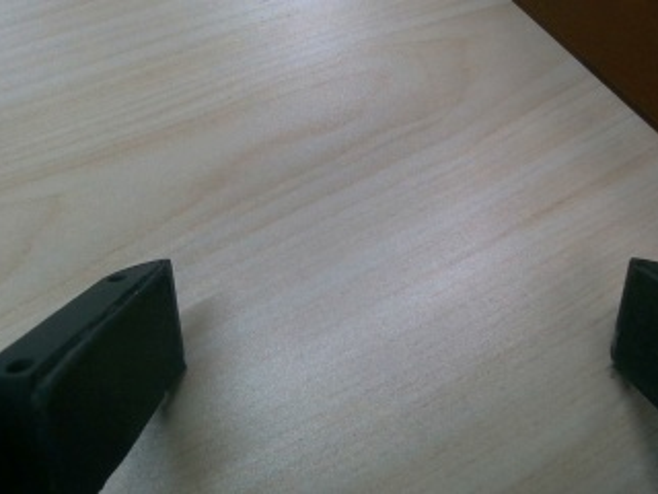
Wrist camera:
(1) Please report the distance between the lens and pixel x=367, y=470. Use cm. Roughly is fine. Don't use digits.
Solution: nine centimetres
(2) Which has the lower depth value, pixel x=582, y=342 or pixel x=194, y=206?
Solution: pixel x=582, y=342
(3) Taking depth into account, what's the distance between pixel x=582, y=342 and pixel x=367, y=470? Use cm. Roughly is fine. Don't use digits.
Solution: six centimetres
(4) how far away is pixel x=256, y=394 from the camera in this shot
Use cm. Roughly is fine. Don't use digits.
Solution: ten centimetres
